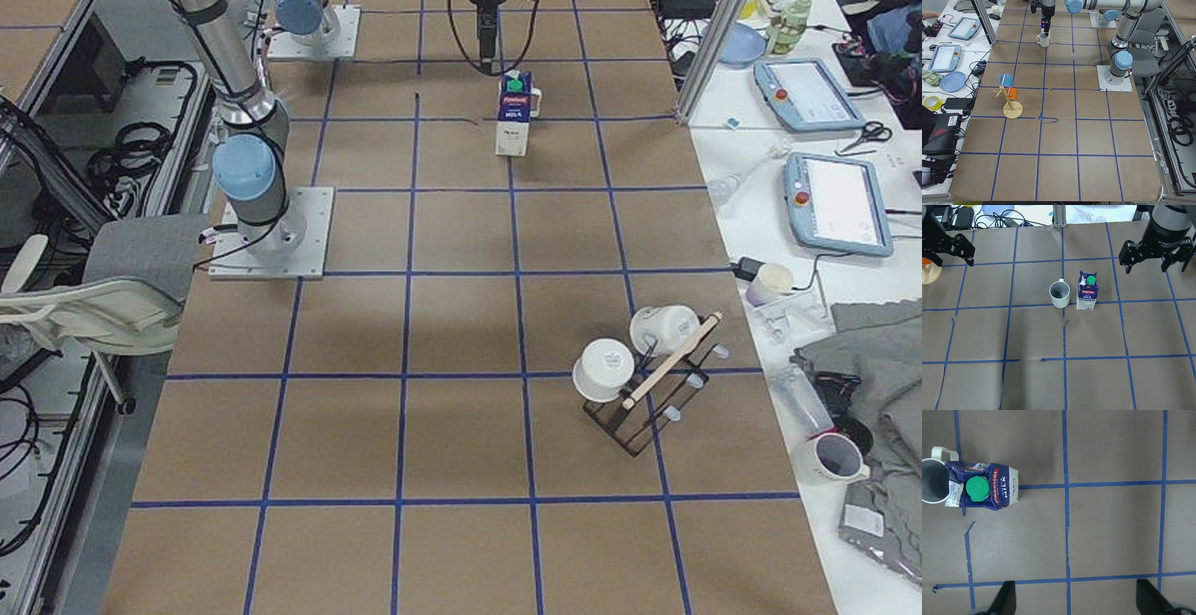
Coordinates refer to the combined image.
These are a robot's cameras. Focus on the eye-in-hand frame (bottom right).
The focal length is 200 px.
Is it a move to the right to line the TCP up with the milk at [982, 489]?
No

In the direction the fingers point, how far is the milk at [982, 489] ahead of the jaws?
12.8cm

